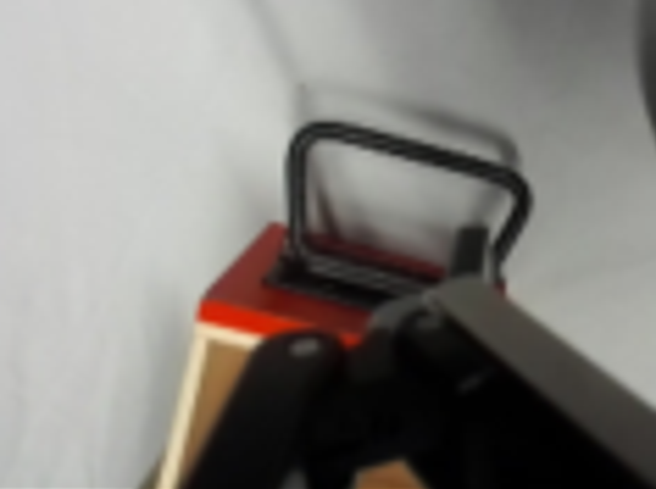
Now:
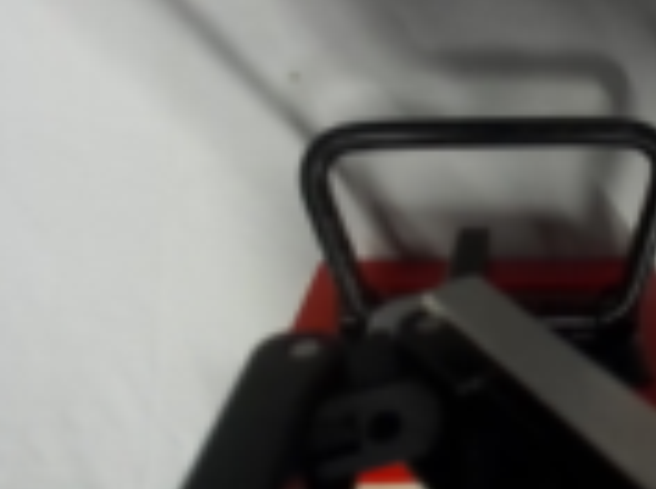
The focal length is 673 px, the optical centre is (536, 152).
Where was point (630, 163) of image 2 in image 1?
[502, 199]
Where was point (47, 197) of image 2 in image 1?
[97, 117]
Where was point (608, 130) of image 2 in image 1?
[496, 172]
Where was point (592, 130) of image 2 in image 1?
[485, 169]
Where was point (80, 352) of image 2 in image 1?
[64, 241]
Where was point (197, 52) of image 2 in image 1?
[243, 49]
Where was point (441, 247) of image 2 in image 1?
[360, 228]
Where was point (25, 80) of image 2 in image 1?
[120, 35]
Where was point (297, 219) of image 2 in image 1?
[266, 180]
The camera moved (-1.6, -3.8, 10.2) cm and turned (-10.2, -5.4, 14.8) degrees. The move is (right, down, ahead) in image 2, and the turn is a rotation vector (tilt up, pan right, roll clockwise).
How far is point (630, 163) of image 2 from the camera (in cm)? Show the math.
Match in image 1: (502, 199)
Lens distortion: small
Without the rotation = (502, 199) rotated by (10.2, 5.4, -14.8) degrees = (563, 79)
Shift in y = 79 - 163 = -84 px
Pixels from centre = 79 - 152 = -73 px
Depth = (focal length * move down - pixels from centre * move ahead) / shift = (673 * (-3.8) - (-73) * 10.2) / (-84) = (-2557.4 - (-744.6)) / (-84) = -1812.8 / (-84) = 21.6 cm
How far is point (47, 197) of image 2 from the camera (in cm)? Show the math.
Match in image 1: (97, 117)
Lens distortion: small
Without the rotation = (97, 117) rotated by (10.2, 5.4, -14.8) degrees = (168, 103)
Shift in x = 168 - 47 = 121 px
Pixels from centre = 168 - 536 = -368 px
Depth = (focal length * move right - pixels from centre * move ahead) / shift = (673 * (-1.6) - (-368) * 10.2) / 121 = (-1076.8 - (-3753.6)) / 121 = 2676.8 / 121 = 22.1 cm
